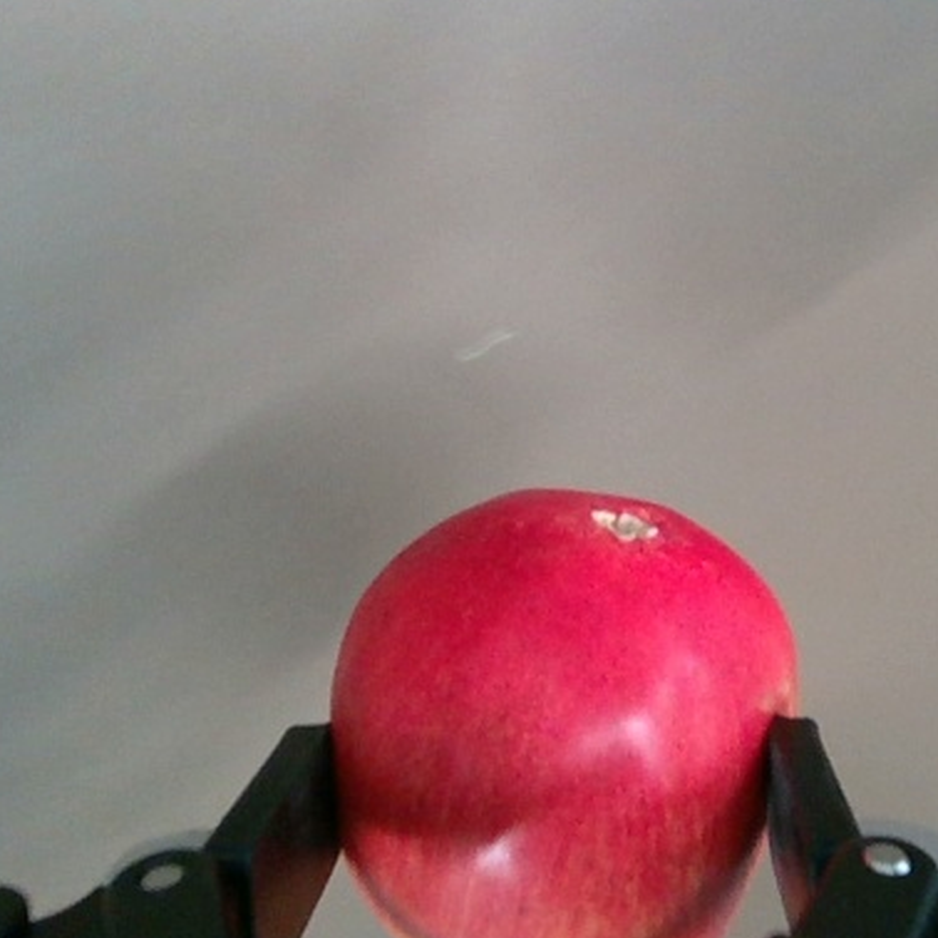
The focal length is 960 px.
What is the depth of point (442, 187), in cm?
27.0
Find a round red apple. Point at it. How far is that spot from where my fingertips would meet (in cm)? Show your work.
Where the fingertips would meet: at (550, 753), depth ≈ 16.4 cm
Round red apple: at (567, 671), depth ≈ 12.2 cm
Forward = object depth − fingertip depth = 12.2 − 16.4 = -4.2 cm
Right of the fingertips ≈ 0.5 cm
Down from the fingertips ≈ -2.6 cm
Total distance = √(forward² + right² + down²) = √((-4.2)² + 0.5² + (-2.6)²) = 5.0 cm
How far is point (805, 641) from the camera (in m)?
0.399
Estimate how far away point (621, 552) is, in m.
0.137
